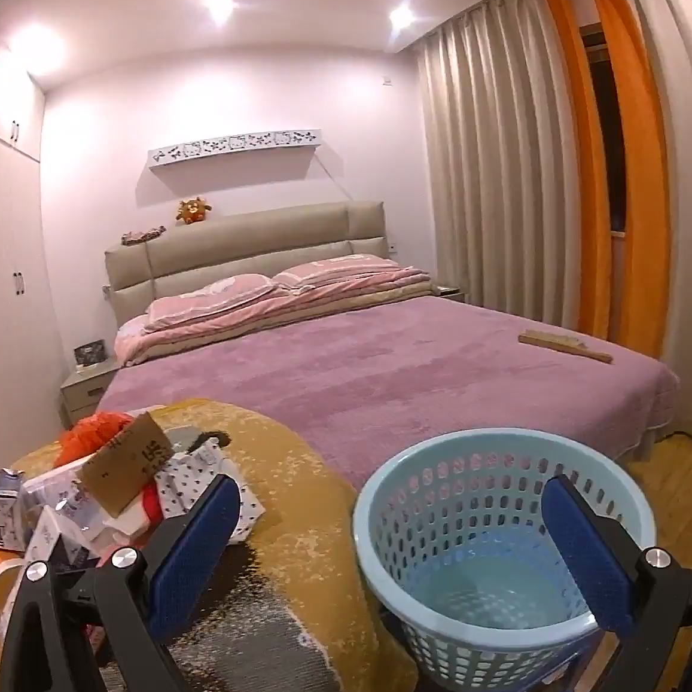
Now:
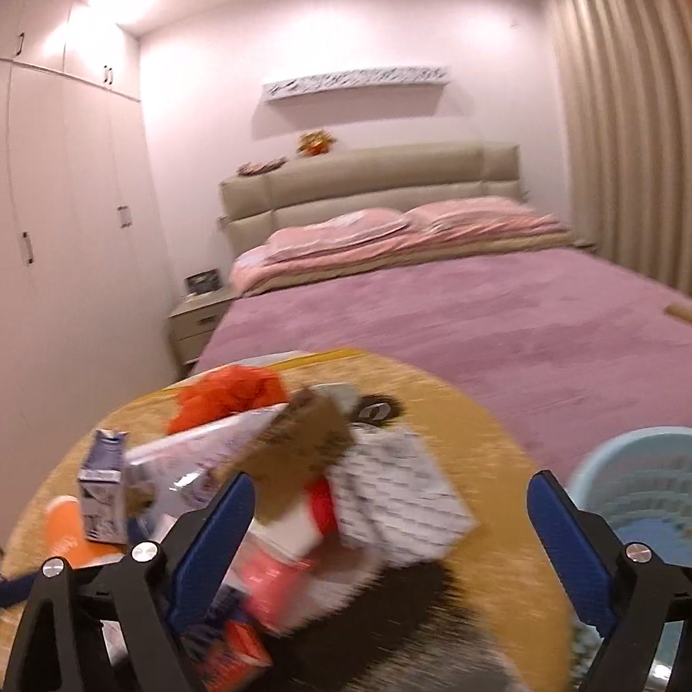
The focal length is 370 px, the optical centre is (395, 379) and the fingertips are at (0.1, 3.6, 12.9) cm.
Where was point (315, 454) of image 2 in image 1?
[144, 459]
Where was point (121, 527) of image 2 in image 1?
[20, 537]
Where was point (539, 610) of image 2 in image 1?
[321, 575]
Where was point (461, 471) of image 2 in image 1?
[266, 479]
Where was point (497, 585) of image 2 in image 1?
[288, 558]
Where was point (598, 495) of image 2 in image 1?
[404, 495]
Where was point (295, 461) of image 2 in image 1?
[129, 463]
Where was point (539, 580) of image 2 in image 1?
[322, 552]
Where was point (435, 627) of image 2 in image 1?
[240, 591]
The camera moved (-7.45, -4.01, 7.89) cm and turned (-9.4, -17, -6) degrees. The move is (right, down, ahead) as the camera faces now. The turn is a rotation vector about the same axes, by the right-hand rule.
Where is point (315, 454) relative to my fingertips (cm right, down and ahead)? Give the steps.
Same point in image 1: (144, 459)
Lens distortion: too large to triangulate
Estimated depth ~ 20.1 cm
Right of the camera ~ -4.5 cm
Down from the camera ~ 4.2 cm
From the fingertips = (right, down, depth) - fingertips = (-4.5, 4.2, 20.1) - (0.1, 3.6, 12.9) = (-4.6, 0.6, 7.2) cm
Between the fingers? no
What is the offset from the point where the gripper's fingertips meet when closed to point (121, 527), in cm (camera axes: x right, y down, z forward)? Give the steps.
Same point in image 1: (20, 537)
Lens distortion: too large to triangulate
Estimated depth ~ 20.8 cm
Right of the camera ~ -21.0 cm
Down from the camera ~ 11.4 cm
From the fingertips = (right, down, depth) - fingertips = (-21.0, 11.4, 20.8) - (0.1, 3.6, 12.9) = (-21.1, 7.8, 7.9) cm
Between the fingers? no
